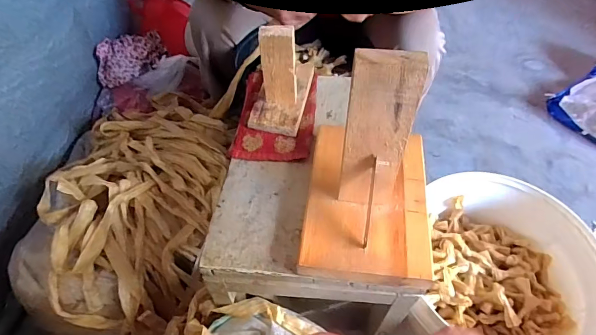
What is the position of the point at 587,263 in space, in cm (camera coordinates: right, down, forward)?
(43.2, 14.3, 55.7)

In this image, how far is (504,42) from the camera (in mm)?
1466

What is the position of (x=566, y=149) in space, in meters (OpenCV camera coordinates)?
(0.786, -0.051, 1.094)

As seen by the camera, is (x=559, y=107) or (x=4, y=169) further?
(x=559, y=107)

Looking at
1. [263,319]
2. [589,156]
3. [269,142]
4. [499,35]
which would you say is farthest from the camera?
[499,35]

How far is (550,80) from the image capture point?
1311 millimetres

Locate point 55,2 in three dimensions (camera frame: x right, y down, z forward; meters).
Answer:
(-0.565, -0.385, 0.870)

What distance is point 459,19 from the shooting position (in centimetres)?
154.4

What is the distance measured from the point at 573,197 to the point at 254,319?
0.969 metres

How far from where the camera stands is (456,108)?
1.225m

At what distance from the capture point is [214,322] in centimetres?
50.3

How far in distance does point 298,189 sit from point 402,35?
1.391 ft

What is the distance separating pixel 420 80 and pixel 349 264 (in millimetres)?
198

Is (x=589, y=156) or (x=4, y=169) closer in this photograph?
(x=4, y=169)

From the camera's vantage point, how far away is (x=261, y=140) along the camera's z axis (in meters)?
0.534

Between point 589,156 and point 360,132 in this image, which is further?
point 589,156

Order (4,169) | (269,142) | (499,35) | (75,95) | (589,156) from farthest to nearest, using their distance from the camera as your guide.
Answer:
(499,35)
(589,156)
(75,95)
(4,169)
(269,142)

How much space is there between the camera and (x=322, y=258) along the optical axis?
15.47 inches

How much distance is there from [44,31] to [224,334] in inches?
31.81

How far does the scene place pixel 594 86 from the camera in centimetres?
112.4

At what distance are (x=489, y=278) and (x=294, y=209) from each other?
14.21 inches

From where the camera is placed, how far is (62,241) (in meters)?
0.600

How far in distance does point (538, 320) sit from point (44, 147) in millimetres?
1058
